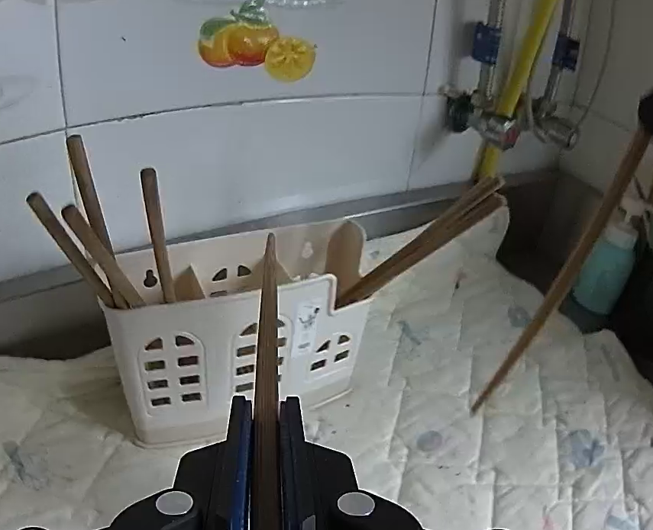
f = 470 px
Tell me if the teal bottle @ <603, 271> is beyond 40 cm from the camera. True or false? True.
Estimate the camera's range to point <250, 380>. Approx. 32.7 cm.
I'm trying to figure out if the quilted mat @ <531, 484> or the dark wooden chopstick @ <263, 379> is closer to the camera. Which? The dark wooden chopstick.
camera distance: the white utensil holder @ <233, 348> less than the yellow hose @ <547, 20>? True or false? True.
